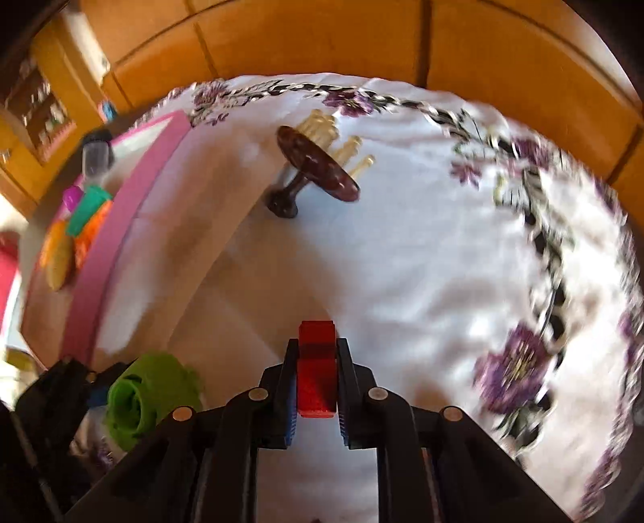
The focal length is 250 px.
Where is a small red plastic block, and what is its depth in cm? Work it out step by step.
Position in the image: (317, 371)
Opposite edges: (296, 369), (337, 369)
Size in pixels = 337 - 296 = 41 px
True size: about 1.7 cm
Depth = focal length * true size / size in pixels = 250 * 1.7 / 41 = 10.4 cm
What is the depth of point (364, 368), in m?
0.097
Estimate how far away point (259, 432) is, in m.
0.066
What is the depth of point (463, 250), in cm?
13.6
